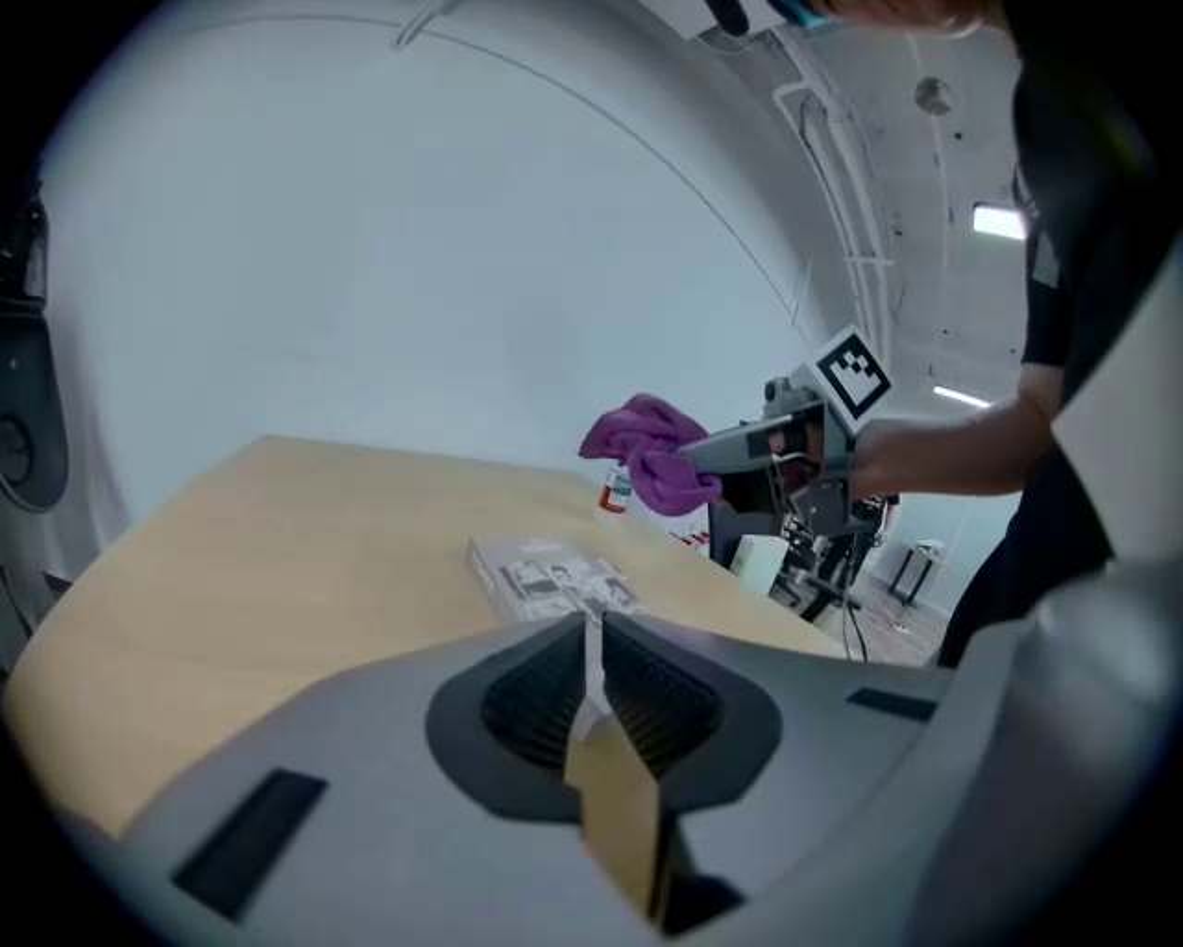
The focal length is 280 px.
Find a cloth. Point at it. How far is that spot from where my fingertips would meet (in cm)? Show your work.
Where the fingertips would meet: pixel (611, 603), depth ≈ 11.0 cm
Cloth: pixel (638, 435), depth ≈ 21.2 cm
Forward = object depth − fingertip depth = 21.2 − 11.0 = 10.2 cm
Right of the fingertips ≈ 2.8 cm
Down from the fingertips ≈ -8.4 cm
Straight-line distance = √(forward² + right² + down²) = √(10.2² + 2.8² + (-8.4)²) = 13.5 cm
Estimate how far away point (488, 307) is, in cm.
72.7
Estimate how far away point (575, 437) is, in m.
1.027
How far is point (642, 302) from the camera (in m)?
0.960
